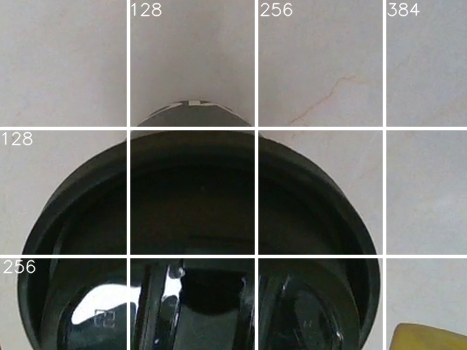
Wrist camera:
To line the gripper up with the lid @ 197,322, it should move 0.0cm right and 0.8cm up.
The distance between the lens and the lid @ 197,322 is 8.9cm.
